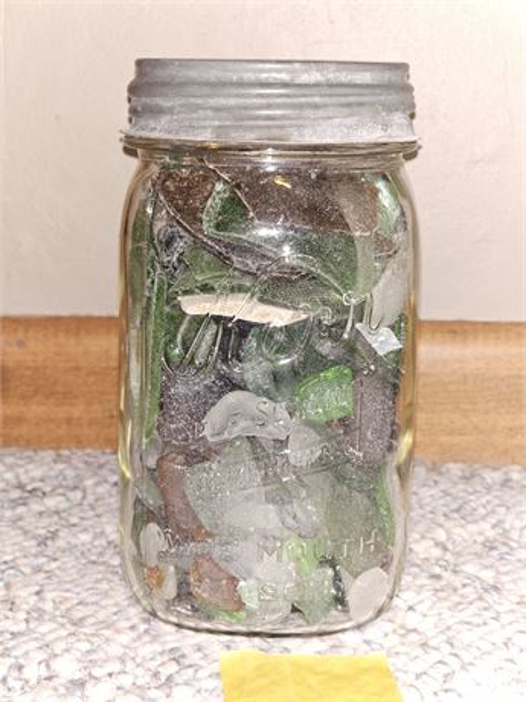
The width of the glass canning jar is 9.1 cm.
The glass canning jar located at (266, 344) lies at a distance from the green sea glass piece located at (316, 594) of about 8.2 cm.
The true length of the glass canning jar, not its pixel size, is 17.7 cm.
